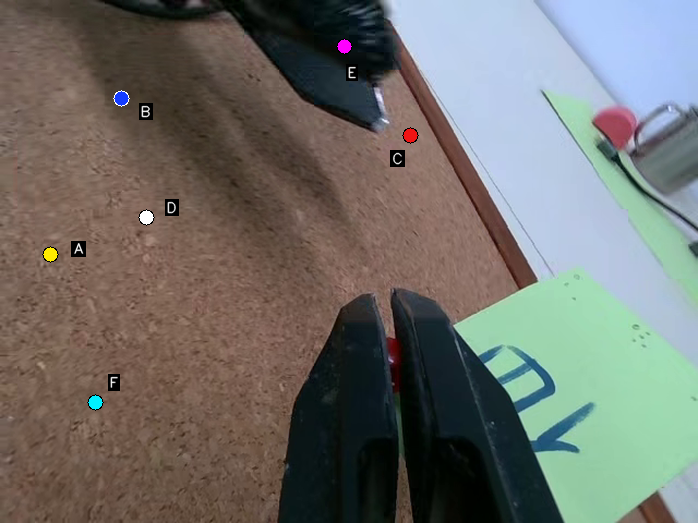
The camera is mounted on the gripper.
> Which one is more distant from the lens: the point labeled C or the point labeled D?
the point labeled C
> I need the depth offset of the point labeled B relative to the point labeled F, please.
0.053m
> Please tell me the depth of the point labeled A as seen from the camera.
0.125m
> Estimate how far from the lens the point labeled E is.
0.115m
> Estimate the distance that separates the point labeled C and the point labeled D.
0.166m
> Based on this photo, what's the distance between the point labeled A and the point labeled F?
0.047m
